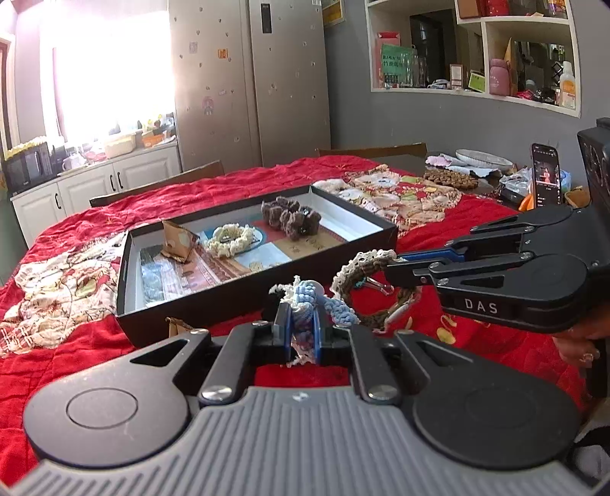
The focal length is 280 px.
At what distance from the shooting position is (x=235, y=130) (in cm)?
146.0

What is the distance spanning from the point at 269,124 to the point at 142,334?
1.509 meters

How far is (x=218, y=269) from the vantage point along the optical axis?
333mm

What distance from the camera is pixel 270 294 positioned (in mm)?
248

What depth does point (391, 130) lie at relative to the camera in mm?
1329

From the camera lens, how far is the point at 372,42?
1220 mm

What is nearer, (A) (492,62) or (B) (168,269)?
(B) (168,269)

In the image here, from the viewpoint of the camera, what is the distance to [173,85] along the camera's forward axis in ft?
3.950

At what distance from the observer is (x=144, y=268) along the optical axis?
340mm

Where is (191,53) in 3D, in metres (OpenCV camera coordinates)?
(-0.581, -0.989, 1.168)

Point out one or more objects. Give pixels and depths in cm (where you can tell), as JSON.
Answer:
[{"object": "blue-and-white crochet ring", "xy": [309, 296]}, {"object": "phone", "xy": [546, 176]}, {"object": "cream crochet ring", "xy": [231, 237]}, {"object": "brown paper packet", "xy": [177, 242], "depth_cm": 35.3}, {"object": "black shallow tray", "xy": [244, 294], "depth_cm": 26.0}, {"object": "red quilt", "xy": [76, 363], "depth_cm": 19.8}]

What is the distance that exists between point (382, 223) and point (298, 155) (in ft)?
4.635

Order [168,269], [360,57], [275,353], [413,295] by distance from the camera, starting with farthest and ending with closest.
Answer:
[360,57] → [168,269] → [413,295] → [275,353]

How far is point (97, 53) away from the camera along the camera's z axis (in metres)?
1.416

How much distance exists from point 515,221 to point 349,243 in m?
0.171

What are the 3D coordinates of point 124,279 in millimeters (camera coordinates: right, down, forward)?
(-203, 43, 277)

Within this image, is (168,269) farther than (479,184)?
No

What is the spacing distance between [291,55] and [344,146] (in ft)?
2.185
